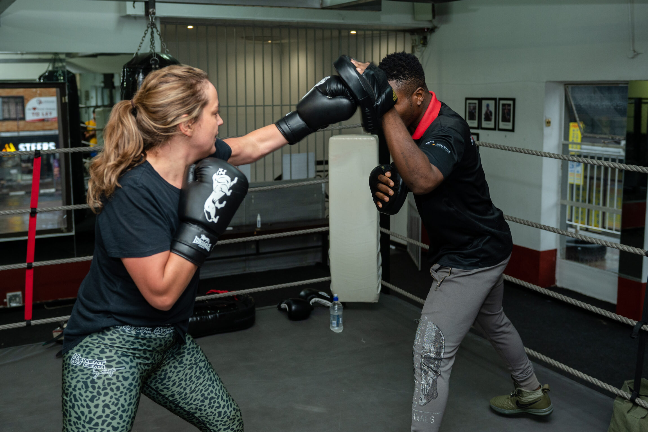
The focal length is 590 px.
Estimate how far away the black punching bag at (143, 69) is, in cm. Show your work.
Edge pixels: (120, 99), (176, 59)
Actual span ≈ 39.3 cm
Span in pixels = √((176 - 120)² + (99 - 59)²) = 69 px
Depth = focal length × actual span / span in pixels = 590 × 39.3 / 69 = 336.0 cm
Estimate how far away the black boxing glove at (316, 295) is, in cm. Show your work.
Edge pixels: (299, 294), (331, 302)
Actual span ≈ 18.8 cm
Span in pixels = √((331 - 299)² + (302 - 294)²) = 33 px
Depth = focal length × actual span / span in pixels = 590 × 18.8 / 33 = 336.1 cm
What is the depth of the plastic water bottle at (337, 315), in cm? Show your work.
Edge pixels: (335, 294), (336, 332)
Actual span ≈ 19.8 cm
Span in pixels = √((336 - 335)² + (332 - 294)²) = 38 px
Depth = focal length × actual span / span in pixels = 590 × 19.8 / 38 = 307.4 cm
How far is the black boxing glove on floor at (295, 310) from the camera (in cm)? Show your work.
Edge pixels: (277, 308), (312, 308)
Actual span ≈ 18.9 cm
Span in pixels = 312 - 277 = 35 px
Depth = focal length × actual span / span in pixels = 590 × 18.9 / 35 = 318.6 cm
